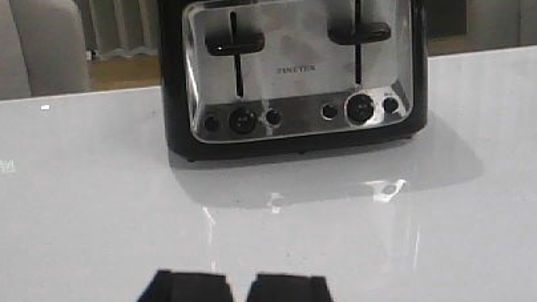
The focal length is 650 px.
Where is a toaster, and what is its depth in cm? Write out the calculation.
Pixel: (295, 52)
Opposite edges: (161, 60), (425, 40)
Apparent span = √((425 - 161)² + (60 - 40)²) = 265 px
Real span ≈ 24.9 cm
Distance from the camera = focal length · real span / apparent span = 650 · 24.9 / 265 = 61.1 cm
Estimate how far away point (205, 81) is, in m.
0.616
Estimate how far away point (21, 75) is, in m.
1.600
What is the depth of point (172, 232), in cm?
53.8
